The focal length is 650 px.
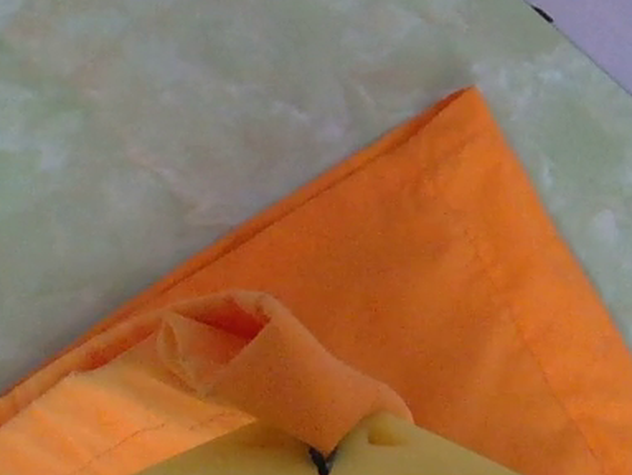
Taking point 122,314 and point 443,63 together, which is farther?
point 443,63

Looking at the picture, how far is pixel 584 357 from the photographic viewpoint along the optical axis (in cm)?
36.3

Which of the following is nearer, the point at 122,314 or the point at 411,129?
the point at 122,314

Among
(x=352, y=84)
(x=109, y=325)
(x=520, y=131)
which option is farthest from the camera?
(x=520, y=131)

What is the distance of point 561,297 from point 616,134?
11.7cm

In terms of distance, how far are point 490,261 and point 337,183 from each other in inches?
3.72

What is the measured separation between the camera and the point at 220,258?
1.010ft

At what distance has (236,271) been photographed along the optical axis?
309mm

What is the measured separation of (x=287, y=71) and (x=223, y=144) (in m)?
0.052

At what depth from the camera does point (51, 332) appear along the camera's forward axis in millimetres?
283

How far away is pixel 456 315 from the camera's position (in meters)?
0.340

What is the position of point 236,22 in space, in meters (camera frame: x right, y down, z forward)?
(-0.040, -0.109, 0.321)

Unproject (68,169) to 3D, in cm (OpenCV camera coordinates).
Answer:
(-11.1, -3.1, 29.0)

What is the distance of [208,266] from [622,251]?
25.5 centimetres

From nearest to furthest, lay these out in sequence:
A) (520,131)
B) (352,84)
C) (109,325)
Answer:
(109,325)
(352,84)
(520,131)

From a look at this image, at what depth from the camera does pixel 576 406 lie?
1.173 feet

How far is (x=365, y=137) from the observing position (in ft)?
1.119

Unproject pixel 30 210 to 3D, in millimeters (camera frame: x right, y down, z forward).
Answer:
(-125, -12, 283)

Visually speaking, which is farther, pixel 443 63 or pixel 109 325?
pixel 443 63

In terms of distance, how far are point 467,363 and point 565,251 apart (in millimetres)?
89

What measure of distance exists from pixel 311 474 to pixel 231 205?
0.249m

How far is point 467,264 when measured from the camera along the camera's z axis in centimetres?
34.6

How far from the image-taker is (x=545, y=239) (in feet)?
1.188
